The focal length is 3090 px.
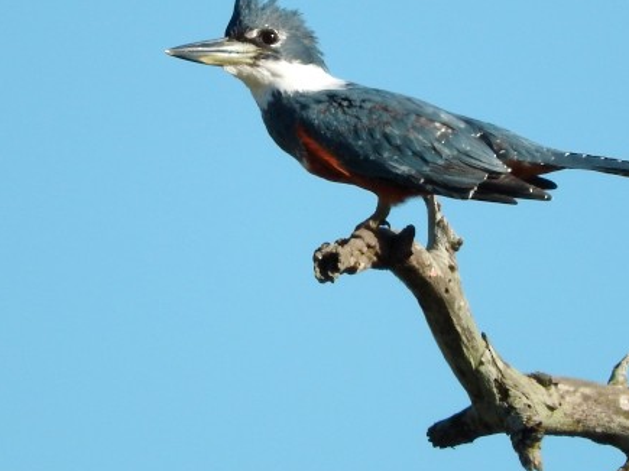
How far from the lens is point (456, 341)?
1512cm

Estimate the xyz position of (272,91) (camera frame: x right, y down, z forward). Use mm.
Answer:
(-250, -857, 18400)

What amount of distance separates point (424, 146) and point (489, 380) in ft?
7.06

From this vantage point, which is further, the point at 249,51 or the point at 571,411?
the point at 249,51

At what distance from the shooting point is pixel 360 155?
16715 millimetres

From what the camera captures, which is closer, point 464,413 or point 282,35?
point 464,413

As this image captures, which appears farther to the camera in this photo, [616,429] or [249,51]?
[249,51]

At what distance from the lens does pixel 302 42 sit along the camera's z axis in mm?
19078

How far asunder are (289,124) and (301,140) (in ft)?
0.82

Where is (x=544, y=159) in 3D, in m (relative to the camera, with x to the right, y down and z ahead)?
(1.32, -0.44, 17.67)

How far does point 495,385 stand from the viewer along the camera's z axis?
49.4 feet

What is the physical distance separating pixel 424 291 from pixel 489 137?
2630mm

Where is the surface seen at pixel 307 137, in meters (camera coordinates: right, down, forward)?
(-0.04, -0.55, 17.30)

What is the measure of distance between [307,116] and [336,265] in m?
2.95

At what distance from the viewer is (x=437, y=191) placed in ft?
54.3

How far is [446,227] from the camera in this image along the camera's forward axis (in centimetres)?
1606

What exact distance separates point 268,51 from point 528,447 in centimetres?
454

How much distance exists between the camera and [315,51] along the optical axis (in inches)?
757

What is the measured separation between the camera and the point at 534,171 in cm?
1775

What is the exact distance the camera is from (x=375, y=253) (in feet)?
48.4

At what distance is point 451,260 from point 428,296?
38cm
